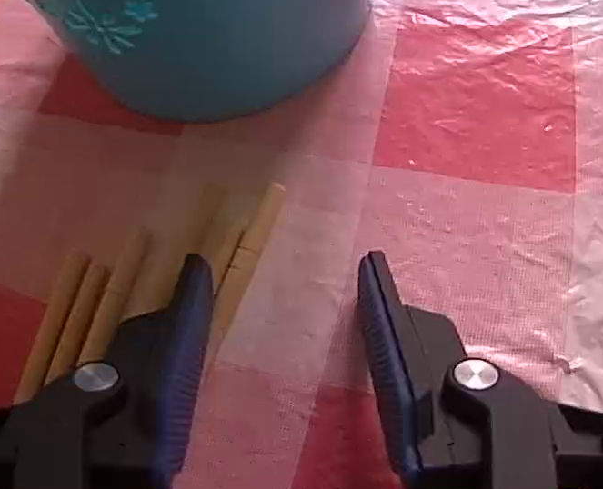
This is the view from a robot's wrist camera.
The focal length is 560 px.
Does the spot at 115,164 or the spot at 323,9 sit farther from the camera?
The spot at 115,164.
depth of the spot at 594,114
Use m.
0.138 metres.
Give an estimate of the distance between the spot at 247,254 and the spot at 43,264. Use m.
0.060 metres.
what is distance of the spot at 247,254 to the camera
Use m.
0.141 metres.
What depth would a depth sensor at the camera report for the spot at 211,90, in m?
0.141 metres.
